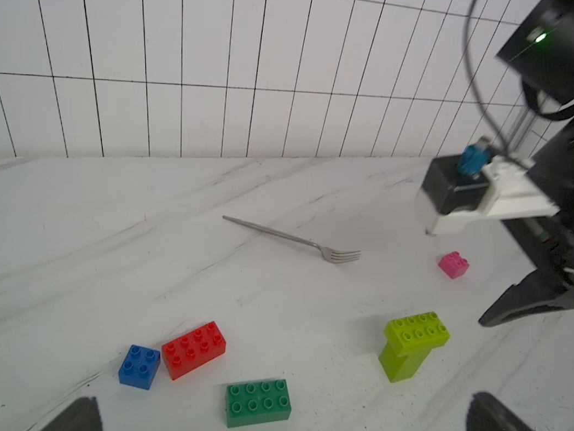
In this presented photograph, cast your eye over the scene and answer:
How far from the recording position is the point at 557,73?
247 mm

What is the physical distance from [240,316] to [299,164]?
0.345 metres

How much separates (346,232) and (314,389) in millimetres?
256

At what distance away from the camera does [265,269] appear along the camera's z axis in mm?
514

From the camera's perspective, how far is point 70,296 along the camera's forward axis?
1.372ft

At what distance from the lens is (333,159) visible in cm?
76.0

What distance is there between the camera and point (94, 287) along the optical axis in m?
0.434

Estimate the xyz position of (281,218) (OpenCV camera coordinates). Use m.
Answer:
(-0.008, 0.004, 0.594)

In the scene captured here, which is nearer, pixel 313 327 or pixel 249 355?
pixel 249 355

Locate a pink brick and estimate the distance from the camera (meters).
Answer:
[454,265], 0.582 meters

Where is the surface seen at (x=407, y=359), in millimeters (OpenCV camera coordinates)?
(131, 146, 411)

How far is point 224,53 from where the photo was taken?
2.012ft

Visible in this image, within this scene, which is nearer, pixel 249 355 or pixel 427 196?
pixel 427 196

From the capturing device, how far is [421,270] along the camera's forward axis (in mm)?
582

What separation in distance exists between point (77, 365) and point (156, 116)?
1.351 feet

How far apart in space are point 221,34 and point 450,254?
49.5 centimetres

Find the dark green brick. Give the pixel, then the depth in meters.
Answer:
(257, 401), 0.365 meters

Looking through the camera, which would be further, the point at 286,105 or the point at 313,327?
the point at 286,105

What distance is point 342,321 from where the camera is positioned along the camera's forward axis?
0.483 metres
